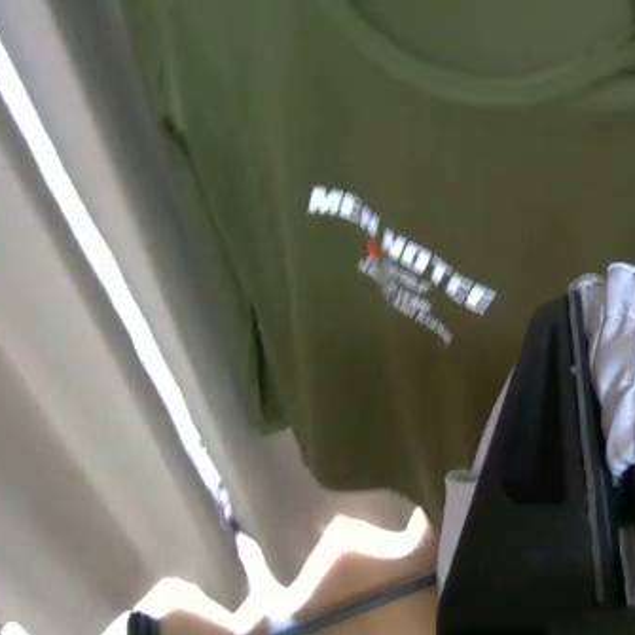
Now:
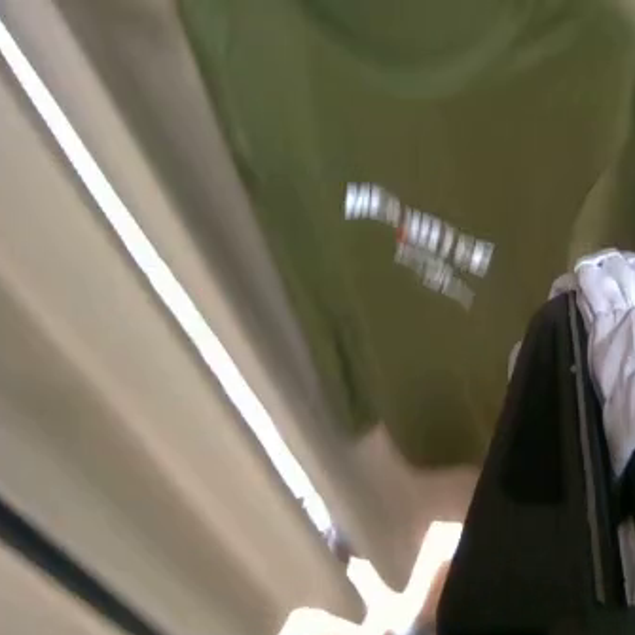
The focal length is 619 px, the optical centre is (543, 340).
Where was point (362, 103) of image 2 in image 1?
[364, 90]
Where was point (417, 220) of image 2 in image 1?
[401, 242]
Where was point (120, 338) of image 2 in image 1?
[9, 264]
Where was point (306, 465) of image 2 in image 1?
[210, 440]
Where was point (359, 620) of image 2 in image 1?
[235, 605]
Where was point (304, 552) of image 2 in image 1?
[186, 521]
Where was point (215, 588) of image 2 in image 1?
[75, 544]
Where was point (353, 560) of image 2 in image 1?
[241, 538]
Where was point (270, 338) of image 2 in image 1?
[197, 302]
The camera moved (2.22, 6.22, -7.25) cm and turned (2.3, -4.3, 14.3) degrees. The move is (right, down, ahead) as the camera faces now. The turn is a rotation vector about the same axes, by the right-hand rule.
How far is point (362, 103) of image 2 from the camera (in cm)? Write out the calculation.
Same point in image 1: (364, 90)
Lens distortion: small
Without the rotation = (364, 90) rotated by (-2.3, 4.3, -14.3) degrees = (364, 167)
Disparity in y = 167 − 103 = 64 px
Pixels from centre = 167 − 340 = -173 px
Depth = (focal length × move down − pixels from centre × move ahead) / disparity = (619 × 6.22 − (-173) × (-7.25)) / 64 = (3850.18 − 1254.25) / 64 = 2595.93 / 64 = 40.6 cm
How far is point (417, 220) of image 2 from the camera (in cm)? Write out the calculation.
Same point in image 1: (401, 242)
Lens distortion: small
Without the rotation = (401, 242) rotated by (-2.3, 4.3, -14.3) degrees = (433, 300)
Disparity in y = 300 − 220 = 80 px
Pixels from centre = 300 − 340 = -40 px
Depth = (focal length × move down − pixels from centre × move ahead) / disparity = (619 × 6.22 − (-40) × (-7.25)) / 80 = (3850.18 − 290) / 80 = 3560.18 / 80 = 44.5 cm
